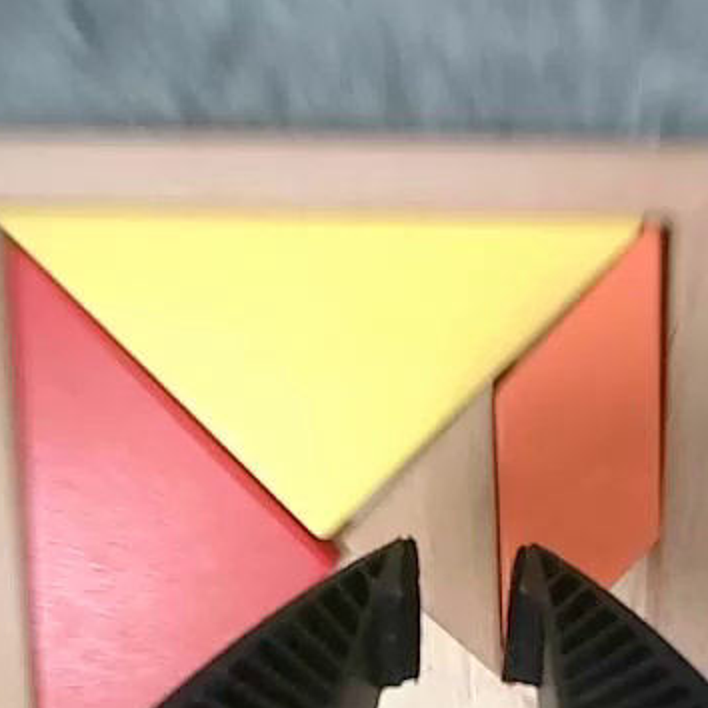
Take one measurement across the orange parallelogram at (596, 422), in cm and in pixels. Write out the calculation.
True size ≈ 2.6 cm
Endpoints: (495, 422), (663, 422)
Apparent size = 663 − 495 = 168 px
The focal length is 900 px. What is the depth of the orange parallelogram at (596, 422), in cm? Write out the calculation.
Depth = focal length × true size ÷ apparent size = 900 × 2.6 ÷ 168 = 13.9 cm
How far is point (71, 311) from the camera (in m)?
0.14
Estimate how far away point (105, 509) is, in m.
0.14
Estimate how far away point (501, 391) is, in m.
0.14
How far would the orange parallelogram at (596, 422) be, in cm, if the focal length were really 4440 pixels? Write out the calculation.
Depth = focal length × true size ÷ apparent size = 4440 × 2.6 ÷ 168 = 68.7 cm
